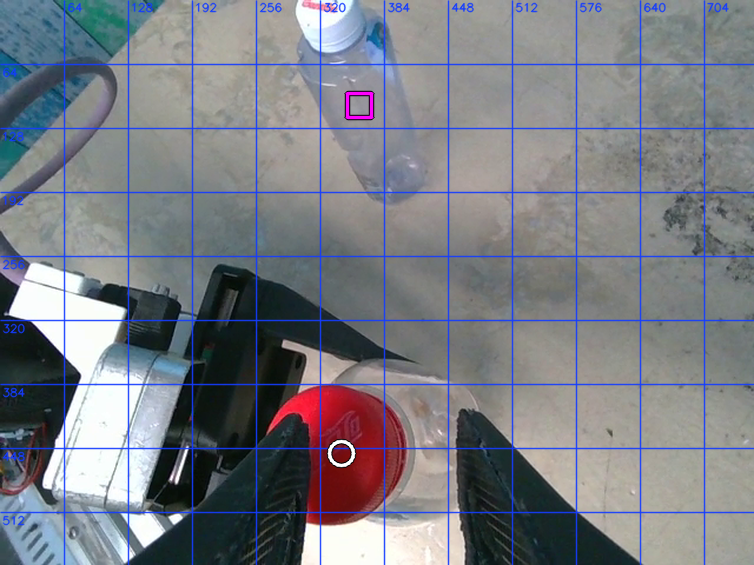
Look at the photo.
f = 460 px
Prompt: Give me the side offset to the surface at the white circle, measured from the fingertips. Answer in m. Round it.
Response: left: 0.01 m

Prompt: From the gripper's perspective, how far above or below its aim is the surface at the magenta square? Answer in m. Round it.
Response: up: 0.04 m

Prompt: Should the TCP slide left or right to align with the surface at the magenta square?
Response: left

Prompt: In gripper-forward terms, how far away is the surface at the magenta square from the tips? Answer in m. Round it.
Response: 0.22 m

